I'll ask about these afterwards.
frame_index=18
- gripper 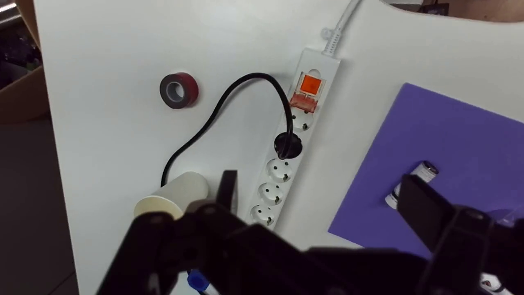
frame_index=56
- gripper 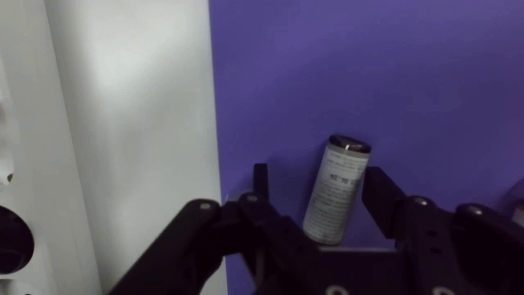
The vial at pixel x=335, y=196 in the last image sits 17.6 cm from the camera.
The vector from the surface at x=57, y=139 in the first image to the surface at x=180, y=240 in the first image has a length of 59.4 cm.
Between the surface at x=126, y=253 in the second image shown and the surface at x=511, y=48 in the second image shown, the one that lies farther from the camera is the surface at x=126, y=253 in the second image shown.
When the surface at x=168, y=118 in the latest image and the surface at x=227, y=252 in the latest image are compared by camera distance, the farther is the surface at x=168, y=118 in the latest image.
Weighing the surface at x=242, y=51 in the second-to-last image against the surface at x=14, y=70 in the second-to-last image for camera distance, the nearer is the surface at x=242, y=51 in the second-to-last image.
